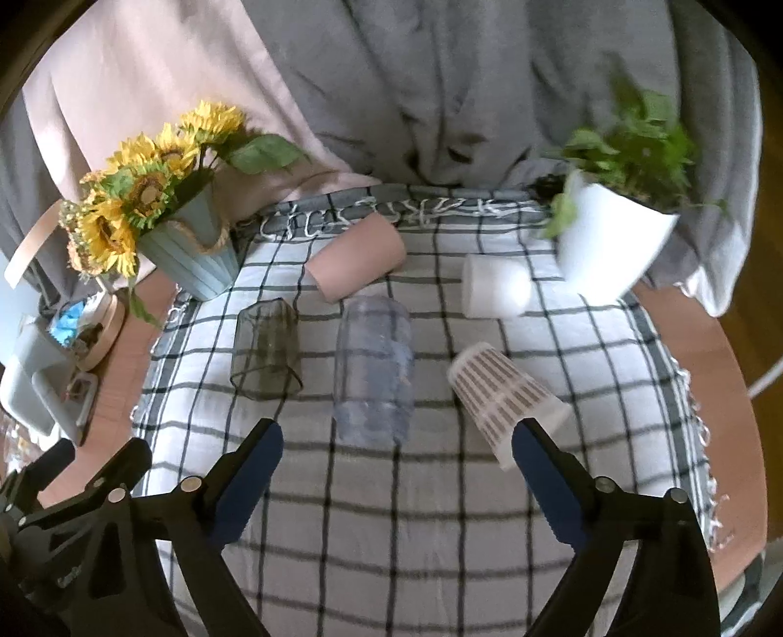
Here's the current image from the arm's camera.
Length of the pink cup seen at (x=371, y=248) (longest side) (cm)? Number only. 10.8
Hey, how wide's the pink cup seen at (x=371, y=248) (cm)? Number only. 6.6
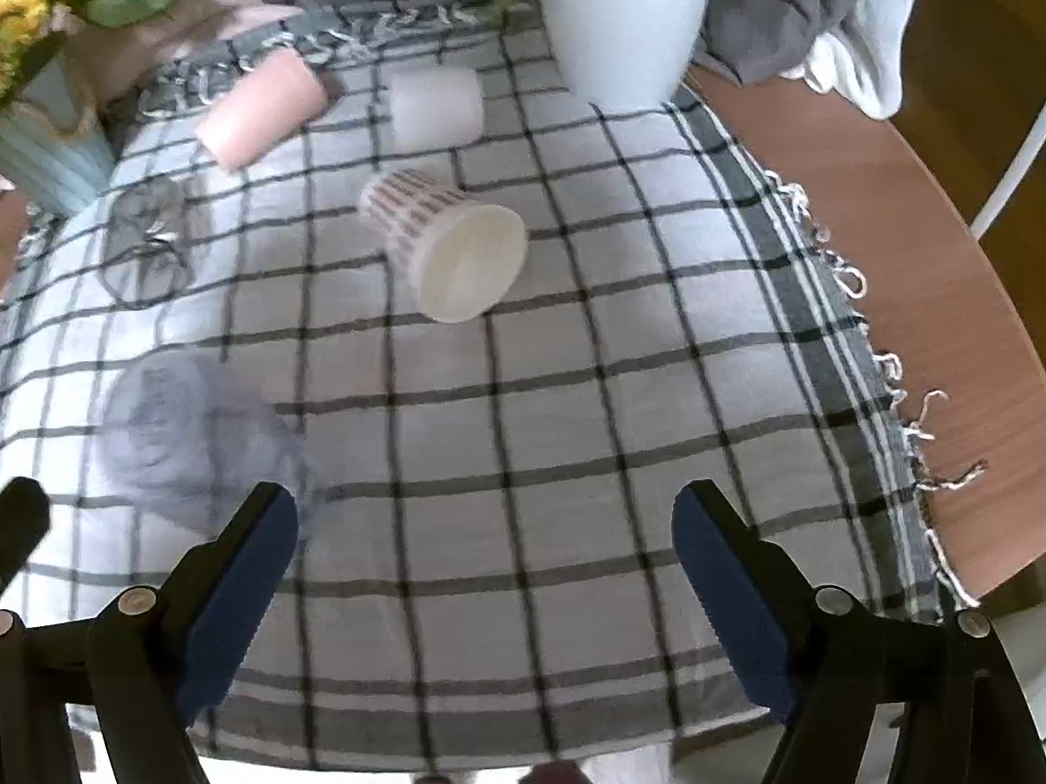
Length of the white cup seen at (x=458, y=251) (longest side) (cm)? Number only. 10.2
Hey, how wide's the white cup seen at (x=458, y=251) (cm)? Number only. 6.3
